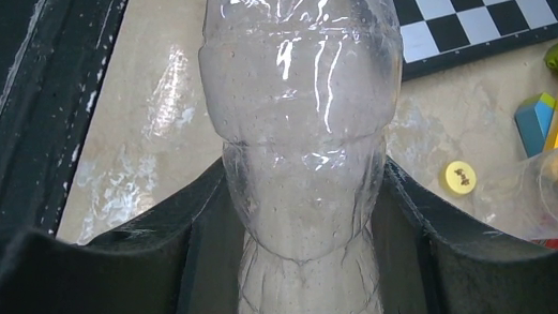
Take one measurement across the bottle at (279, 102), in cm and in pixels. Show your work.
Physical span ≈ 4.8 cm
Endpoints: (207, 102), (395, 102)
Span in the image = 395 − 207 = 188 px
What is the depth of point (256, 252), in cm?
10.7
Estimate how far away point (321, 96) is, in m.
0.095
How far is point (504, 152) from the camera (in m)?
0.392
